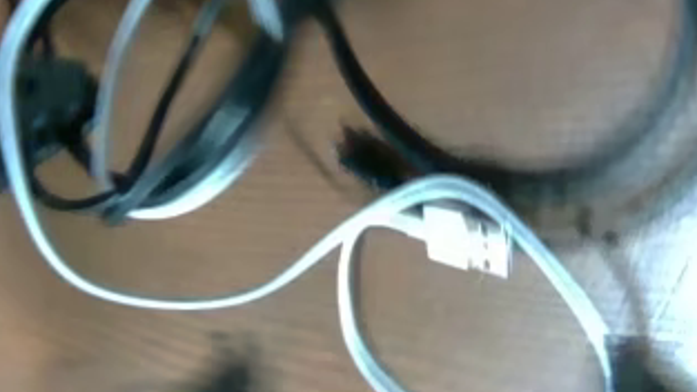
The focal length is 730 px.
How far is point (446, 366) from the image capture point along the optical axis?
239mm

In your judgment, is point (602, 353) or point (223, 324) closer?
point (602, 353)

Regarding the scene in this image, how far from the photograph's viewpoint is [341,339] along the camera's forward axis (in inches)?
10.62

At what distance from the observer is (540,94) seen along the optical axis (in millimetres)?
183

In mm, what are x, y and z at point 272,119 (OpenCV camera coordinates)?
(-26, -27, 255)

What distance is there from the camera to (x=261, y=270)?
28.9 centimetres

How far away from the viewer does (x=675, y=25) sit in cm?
15.4

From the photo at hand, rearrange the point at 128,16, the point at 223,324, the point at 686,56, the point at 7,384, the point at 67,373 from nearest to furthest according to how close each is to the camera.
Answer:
the point at 686,56 → the point at 128,16 → the point at 223,324 → the point at 67,373 → the point at 7,384

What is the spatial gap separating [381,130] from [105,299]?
0.726ft

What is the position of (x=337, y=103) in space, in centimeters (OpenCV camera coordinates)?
(-0.3, -3.0, 23.2)

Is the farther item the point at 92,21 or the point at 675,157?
the point at 92,21

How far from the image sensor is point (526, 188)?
19.5 cm

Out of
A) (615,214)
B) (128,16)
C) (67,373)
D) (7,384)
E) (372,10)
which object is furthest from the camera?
(7,384)

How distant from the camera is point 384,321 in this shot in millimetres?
252

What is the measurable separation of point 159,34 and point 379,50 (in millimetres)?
109

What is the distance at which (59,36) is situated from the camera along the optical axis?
333 millimetres

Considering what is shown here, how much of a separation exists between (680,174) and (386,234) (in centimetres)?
9.9

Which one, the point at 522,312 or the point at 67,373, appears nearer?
the point at 522,312

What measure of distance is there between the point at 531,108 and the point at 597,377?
78mm

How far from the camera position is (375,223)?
0.782 feet

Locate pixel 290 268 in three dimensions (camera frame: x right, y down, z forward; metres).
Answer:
(-0.021, 0.027, 0.277)

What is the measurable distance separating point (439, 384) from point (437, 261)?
46mm

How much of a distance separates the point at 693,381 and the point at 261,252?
16.2cm
